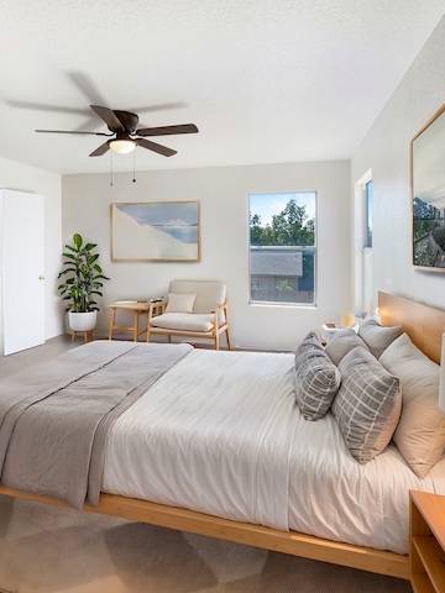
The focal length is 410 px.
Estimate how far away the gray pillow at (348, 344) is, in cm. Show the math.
Edge pixels: (326, 353), (360, 336)
Actual size ≈ 23.0 cm
Size in pixels = √((360 - 326)² + (353 - 336)²) = 38 px
Depth = focal length × actual size / size in pixels = 410 × 23.0 / 38 = 248.2 cm
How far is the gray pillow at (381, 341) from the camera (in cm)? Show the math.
Edge pixels: (399, 326), (373, 355)
Actual size ≈ 23.7 cm
Size in pixels = √((399 - 373)² + (355 - 326)²) = 39 px
Depth = focal length × actual size / size in pixels = 410 × 23.7 / 39 = 249.2 cm
